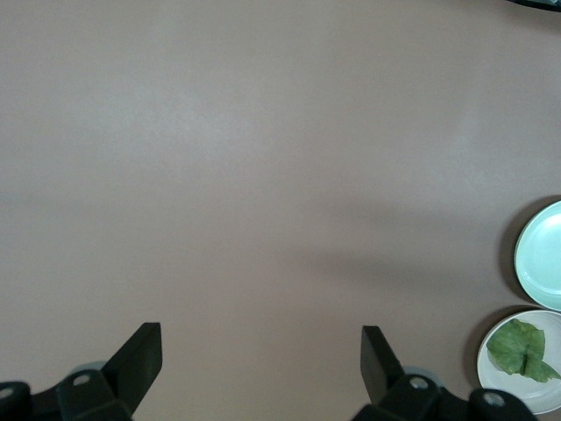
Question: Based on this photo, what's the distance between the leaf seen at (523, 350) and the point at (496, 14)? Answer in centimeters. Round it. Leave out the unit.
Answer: 57

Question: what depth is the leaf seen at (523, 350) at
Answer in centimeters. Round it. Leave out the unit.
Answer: 59

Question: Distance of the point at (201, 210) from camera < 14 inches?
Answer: nope

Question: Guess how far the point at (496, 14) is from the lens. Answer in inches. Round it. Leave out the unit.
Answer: 21

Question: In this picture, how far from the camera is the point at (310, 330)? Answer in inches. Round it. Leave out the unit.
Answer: 24

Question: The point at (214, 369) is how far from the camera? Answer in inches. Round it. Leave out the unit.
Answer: 25

